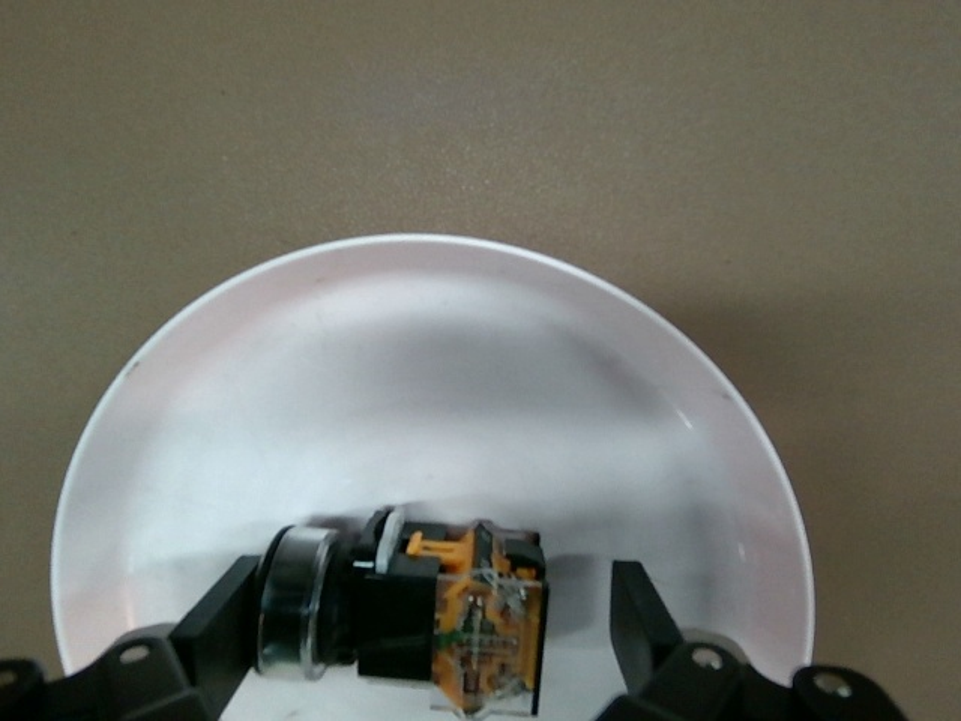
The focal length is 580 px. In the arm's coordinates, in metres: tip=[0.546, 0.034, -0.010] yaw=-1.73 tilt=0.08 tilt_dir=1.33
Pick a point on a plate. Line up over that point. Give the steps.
Plate: pixel (458, 379)
Spot straight below the gripper: (445, 574)
Offset right in the image ≈ 0.006 m
Offset up in the image ≈ 0.057 m
Image right, in the arm's axes = (cos(yaw), sin(yaw)) = (cos(-1.73), sin(-1.73)) = (-0.159, -0.987)
Image up, in the arm's axes = (-sin(yaw), cos(yaw)) = (0.987, -0.159)
Move = offset right × image right + offset up × image up = 0.006 × (-0.159, -0.987) + 0.057 × (0.987, -0.159) = (0.055, -0.015) m
Target = tip + move = (0.546, 0.034) + (0.055, -0.015) = (0.601, 0.019) m
Length of the move = √(0.055² + (-0.015)²) = 0.057 m
Already lined up (within 0.02 m)? 0.057 ≥ 0.02, so no
